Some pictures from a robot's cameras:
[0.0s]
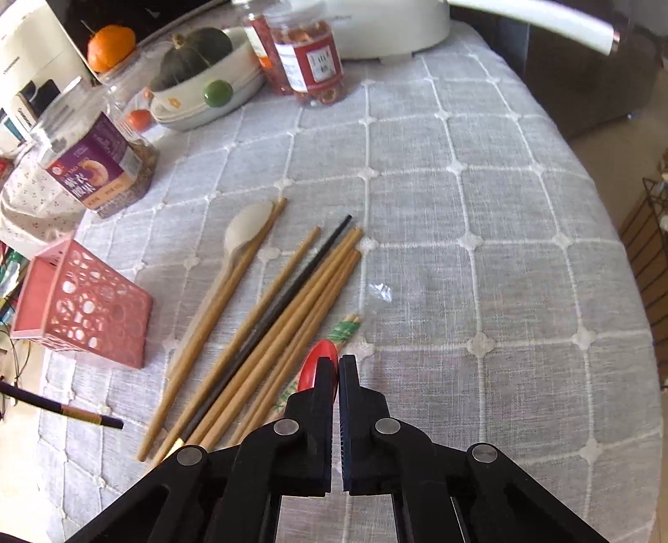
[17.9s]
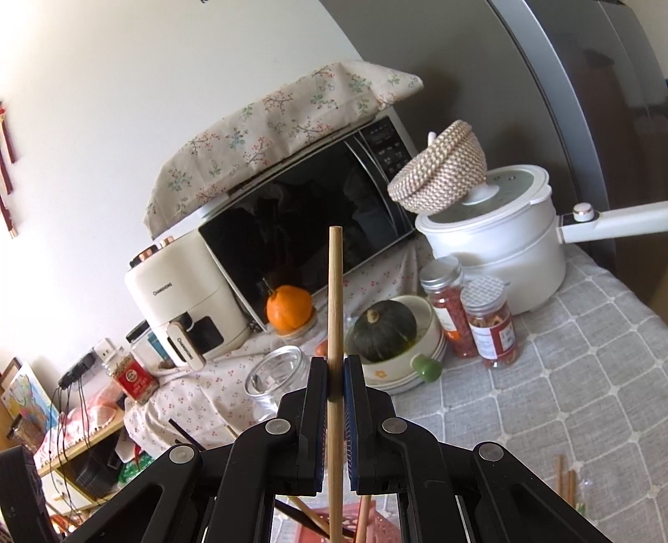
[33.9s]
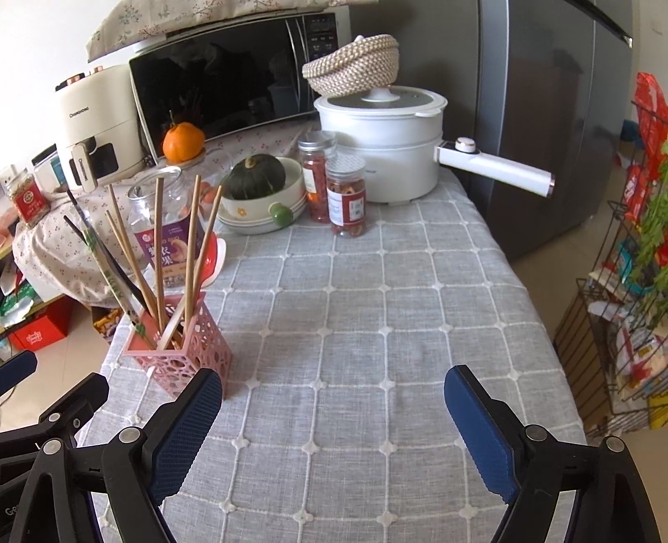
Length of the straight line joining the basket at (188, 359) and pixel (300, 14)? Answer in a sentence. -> A straight line from the basket at (188, 359) to pixel (300, 14) would be 0.673 m long.
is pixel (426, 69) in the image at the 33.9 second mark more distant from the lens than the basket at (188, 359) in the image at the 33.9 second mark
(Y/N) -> Y
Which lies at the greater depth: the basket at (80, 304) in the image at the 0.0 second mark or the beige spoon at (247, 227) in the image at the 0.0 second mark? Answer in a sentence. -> Of the pair the basket at (80, 304) in the image at the 0.0 second mark and the beige spoon at (247, 227) in the image at the 0.0 second mark, the one farther out is the beige spoon.
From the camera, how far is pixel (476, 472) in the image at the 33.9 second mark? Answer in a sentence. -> Pixel (476, 472) in the image at the 33.9 second mark sits 0.227 m from the camera.
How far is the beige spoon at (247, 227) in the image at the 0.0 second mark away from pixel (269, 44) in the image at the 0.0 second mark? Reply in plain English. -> Straight-line distance, the beige spoon at (247, 227) in the image at the 0.0 second mark to pixel (269, 44) in the image at the 0.0 second mark: 0.214 m.
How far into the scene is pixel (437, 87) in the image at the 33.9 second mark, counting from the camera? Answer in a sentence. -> Along the camera's viewing axis, pixel (437, 87) in the image at the 33.9 second mark is 0.583 m out.
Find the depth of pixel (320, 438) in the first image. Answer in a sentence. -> In camera coordinates, pixel (320, 438) in the first image has a depth of 0.063 m.
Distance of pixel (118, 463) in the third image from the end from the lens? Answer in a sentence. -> From the lens, pixel (118, 463) in the third image from the end is about 0.179 m away.
